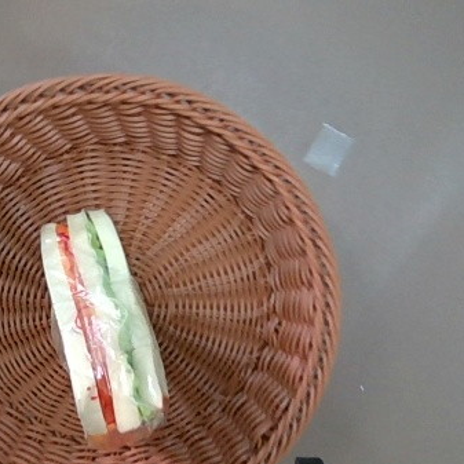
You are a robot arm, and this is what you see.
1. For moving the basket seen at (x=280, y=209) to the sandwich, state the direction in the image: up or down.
down
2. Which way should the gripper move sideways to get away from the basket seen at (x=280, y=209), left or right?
left
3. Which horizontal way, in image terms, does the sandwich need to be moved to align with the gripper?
right
